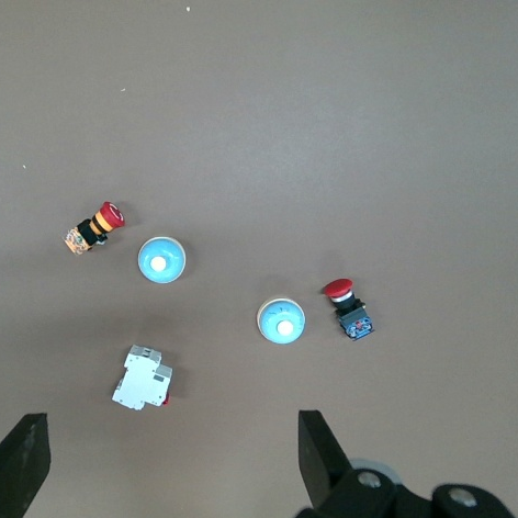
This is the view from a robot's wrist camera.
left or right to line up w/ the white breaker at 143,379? I'm going with left.
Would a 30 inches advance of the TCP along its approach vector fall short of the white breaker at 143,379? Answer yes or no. No.
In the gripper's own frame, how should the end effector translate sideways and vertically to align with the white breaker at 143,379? Move 2.5 inches to the left and 5.6 inches down.
